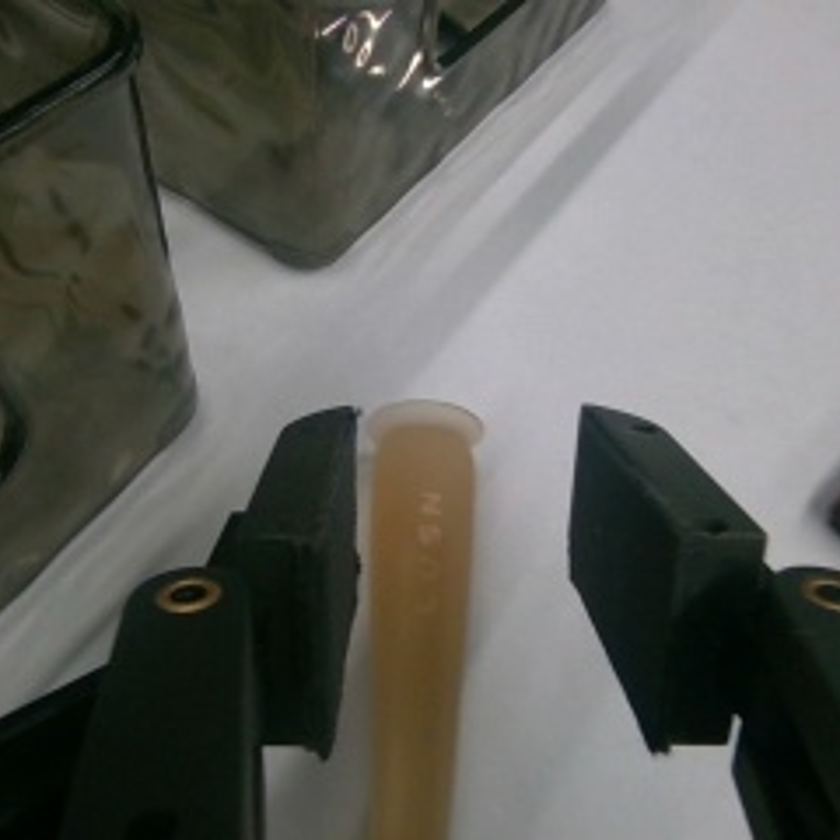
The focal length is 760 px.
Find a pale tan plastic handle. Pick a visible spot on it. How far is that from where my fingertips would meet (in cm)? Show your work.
Where the fingertips would meet: pixel (464, 471), depth ≈ 11.4 cm
Pale tan plastic handle: pixel (428, 432), depth ≈ 13.2 cm
Ahead = object depth - fingertip depth = 13.2 - 11.4 = 1.8 cm
Right of the fingertips ≈ -0.5 cm
Down from the fingertips ≈ -0.5 cm
Straight-line distance = sqrt(ahead^2 + right^2 + down^2) = sqrt(1.8^2 + (-0.5)^2 + (-0.5)^2) = 1.9 cm
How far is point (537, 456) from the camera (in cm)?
15.0
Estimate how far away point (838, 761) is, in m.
0.05
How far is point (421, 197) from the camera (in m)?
0.18
